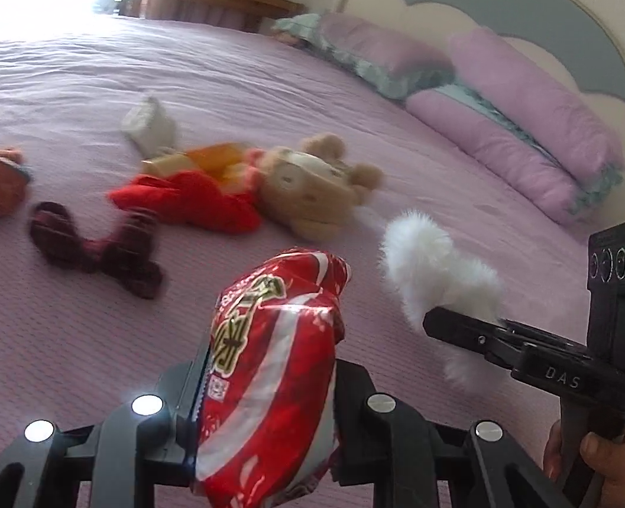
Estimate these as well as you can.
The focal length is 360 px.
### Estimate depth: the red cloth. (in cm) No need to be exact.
24 centimeters

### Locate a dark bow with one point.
97,248

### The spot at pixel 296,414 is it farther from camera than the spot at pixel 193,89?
No

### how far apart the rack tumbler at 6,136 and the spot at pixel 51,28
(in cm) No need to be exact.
No rack tumbler in view

